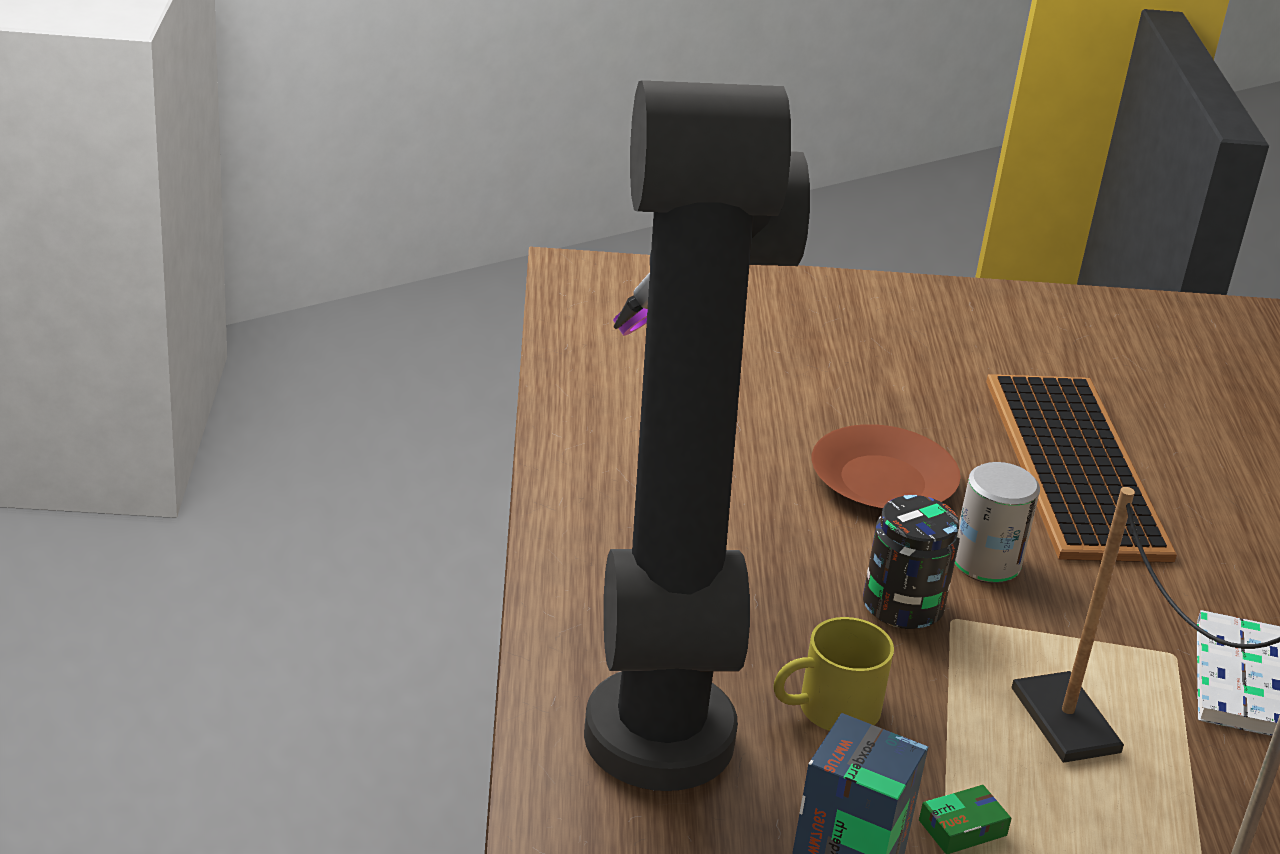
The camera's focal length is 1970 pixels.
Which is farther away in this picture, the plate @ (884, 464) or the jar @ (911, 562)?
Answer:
That's the plate.
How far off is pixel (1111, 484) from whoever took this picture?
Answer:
2.22 metres from the camera.
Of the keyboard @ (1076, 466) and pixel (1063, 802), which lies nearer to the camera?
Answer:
Closer: pixel (1063, 802)
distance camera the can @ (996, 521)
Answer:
The can @ (996, 521) sits about 2.03 metres away.
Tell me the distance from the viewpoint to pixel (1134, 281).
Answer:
Close to 3.32 metres.
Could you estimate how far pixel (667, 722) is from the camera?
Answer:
It's 1.76 metres away.
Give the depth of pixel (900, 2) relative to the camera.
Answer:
About 4.77 metres.
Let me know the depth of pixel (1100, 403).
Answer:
I'd say 2.37 metres.
